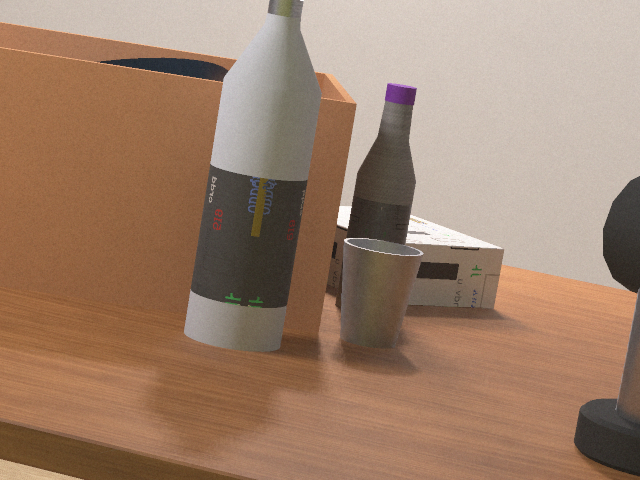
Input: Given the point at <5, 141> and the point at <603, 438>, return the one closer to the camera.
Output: point at <603, 438>
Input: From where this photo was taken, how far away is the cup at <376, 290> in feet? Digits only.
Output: 6.7
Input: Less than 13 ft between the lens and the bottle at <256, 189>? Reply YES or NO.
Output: YES
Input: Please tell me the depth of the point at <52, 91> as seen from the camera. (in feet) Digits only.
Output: 6.6
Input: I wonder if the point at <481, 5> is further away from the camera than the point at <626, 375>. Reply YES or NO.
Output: YES
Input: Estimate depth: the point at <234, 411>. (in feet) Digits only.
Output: 5.6
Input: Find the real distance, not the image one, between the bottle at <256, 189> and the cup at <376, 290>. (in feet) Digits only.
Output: 0.6
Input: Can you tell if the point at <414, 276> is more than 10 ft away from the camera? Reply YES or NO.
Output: NO
